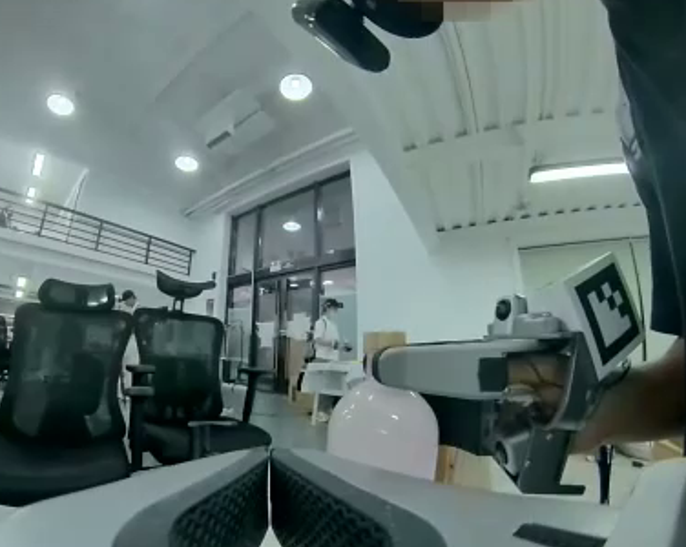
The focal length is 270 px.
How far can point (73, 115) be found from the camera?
11.443 feet

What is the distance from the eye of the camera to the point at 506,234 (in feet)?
12.54

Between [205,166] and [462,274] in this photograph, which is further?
[205,166]

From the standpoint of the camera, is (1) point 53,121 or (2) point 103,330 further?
(1) point 53,121

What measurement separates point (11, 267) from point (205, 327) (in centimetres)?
517.0

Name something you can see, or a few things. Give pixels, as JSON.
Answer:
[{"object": "bottle", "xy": [384, 427]}]

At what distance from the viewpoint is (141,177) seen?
5463 millimetres

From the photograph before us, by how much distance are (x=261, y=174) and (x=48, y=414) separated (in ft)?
18.97

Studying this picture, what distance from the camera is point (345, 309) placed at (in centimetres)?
491.3

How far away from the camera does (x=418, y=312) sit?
412.9cm

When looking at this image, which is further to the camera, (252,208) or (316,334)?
(252,208)

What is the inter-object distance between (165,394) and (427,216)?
3.35 m

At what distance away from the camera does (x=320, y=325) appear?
346.4 cm

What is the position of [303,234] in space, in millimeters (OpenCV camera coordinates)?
(-787, -823, 5748)

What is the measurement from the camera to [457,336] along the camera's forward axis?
3847mm

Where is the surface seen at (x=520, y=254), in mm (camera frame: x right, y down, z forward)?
(2392, -311, 3656)

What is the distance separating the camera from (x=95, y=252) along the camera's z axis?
397.6 cm

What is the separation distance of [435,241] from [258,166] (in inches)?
157.13
